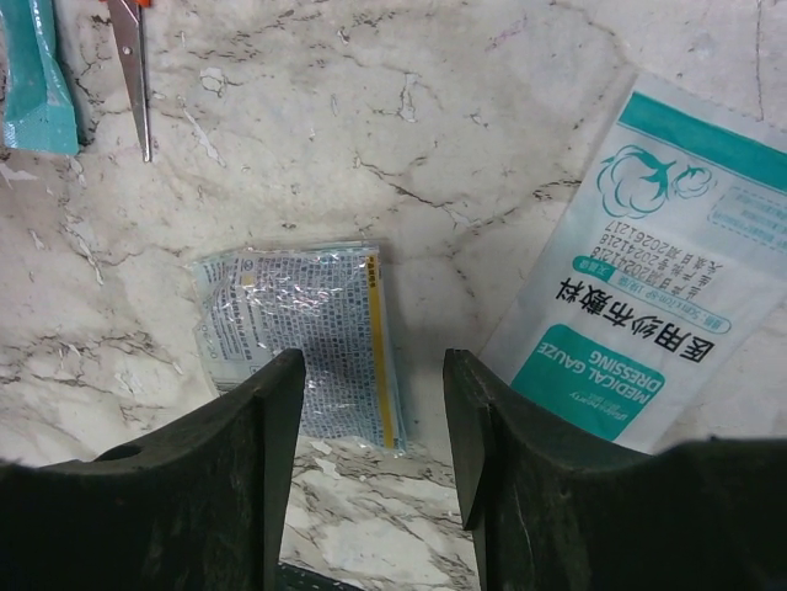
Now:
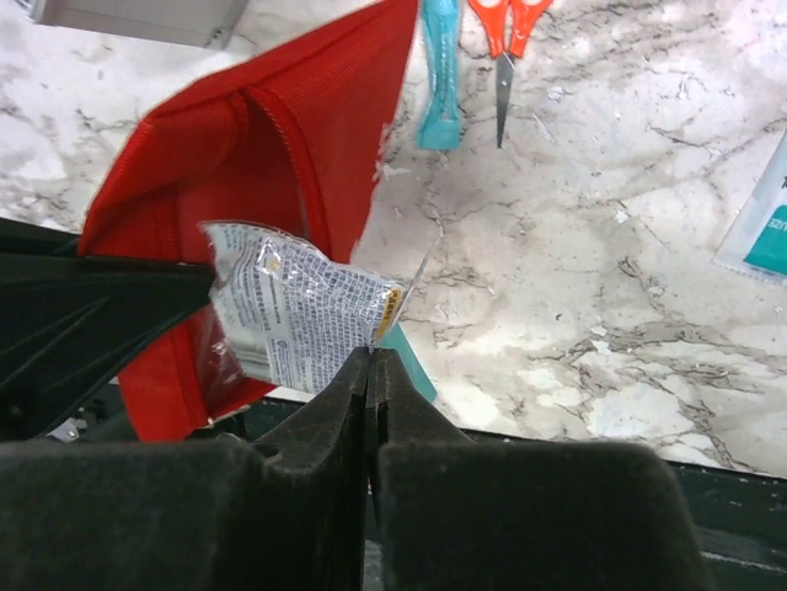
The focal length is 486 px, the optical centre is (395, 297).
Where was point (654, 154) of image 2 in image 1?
[371, 208]
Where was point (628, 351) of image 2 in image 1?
[362, 479]
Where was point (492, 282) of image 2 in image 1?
[177, 358]
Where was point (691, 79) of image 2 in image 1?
[419, 86]
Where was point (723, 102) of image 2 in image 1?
[471, 136]
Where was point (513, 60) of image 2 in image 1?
[136, 10]
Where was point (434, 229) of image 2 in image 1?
[89, 271]
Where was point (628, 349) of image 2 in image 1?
[361, 476]
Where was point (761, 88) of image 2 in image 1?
[530, 120]
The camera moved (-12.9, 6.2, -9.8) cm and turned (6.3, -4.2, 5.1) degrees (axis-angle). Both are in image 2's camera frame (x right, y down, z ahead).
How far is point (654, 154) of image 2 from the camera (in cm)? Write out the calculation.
In image 1: (371, 208)
Lens distortion: small
Without the rotation = (371, 208) rotated by (-6.3, 4.2, -5.1) degrees = (401, 263)
Shift in x = 401 − 654 = -253 px
Pixels from centre = 401 − 395 = 6 px
Depth = (focal length × move right − pixels from centre × move ahead) / shift = (486 × (-12.9) − 6 × (-9.8)) / (-253) = (-6269.4 − (-58.8)) / (-253) = -6210.6 / (-253) = 24.5 cm
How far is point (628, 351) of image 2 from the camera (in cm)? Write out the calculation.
In image 1: (362, 479)
Lens distortion: small
Without the rotation = (362, 479) rotated by (-6.3, 4.2, -5.1) degrees = (416, 543)
Shift in x = 416 − 628 = -212 px
Pixels from centre = 416 − 395 = 21 px
Depth = (focal length × move right − pixels from centre × move ahead) / shift = (486 × (-12.9) − 21 × (-9.8)) / (-212) = (-6269.4 − (-205.8)) / (-212) = -6063.6 / (-212) = 28.6 cm
